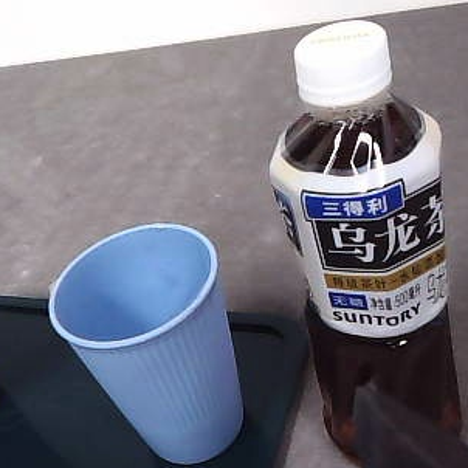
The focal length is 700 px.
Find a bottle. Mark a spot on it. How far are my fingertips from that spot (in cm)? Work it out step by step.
Where the fingertips would meet: at (152, 412), depth ≈ 12.3 cm
Bottle: at (357, 165), depth ≈ 23.2 cm
Forward = object depth - fingertip depth = 23.2 - 12.3 = 10.9 cm
Right of the fingertips ≈ 6.9 cm
Down from the fingertips ≈ -5.6 cm
Straight-line distance = √(forward² + right² + down²) = √(10.9² + 6.9² + (-5.6)²) = 14.1 cm
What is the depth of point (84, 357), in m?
0.313
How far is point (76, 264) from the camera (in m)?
0.352
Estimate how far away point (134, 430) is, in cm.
39.4
